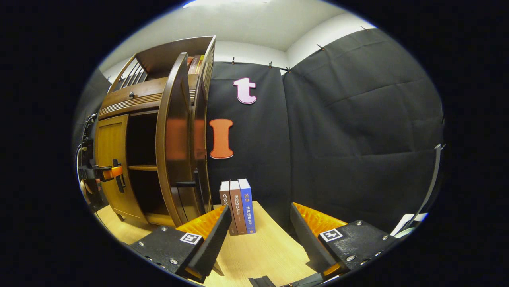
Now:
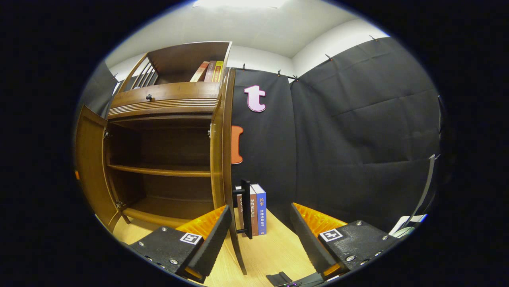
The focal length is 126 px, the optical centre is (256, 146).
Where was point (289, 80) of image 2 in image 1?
[281, 72]
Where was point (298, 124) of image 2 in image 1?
[292, 116]
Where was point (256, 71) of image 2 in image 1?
[246, 64]
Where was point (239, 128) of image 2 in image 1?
[228, 121]
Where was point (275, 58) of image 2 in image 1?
[268, 52]
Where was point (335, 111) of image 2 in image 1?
[329, 100]
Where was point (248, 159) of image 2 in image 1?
[239, 153]
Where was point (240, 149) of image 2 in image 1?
[230, 142]
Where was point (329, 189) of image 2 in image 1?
[326, 183]
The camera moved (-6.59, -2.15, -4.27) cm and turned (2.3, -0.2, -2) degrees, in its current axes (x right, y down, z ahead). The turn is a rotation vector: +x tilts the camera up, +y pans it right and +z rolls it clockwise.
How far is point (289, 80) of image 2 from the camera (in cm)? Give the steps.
In image 1: (281, 72)
Lens distortion: too large to triangulate
Depth by eye ≈ 129.0 cm
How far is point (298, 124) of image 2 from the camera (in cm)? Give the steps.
In image 1: (292, 116)
Lens distortion: too large to triangulate
Depth by eye ≈ 113.2 cm
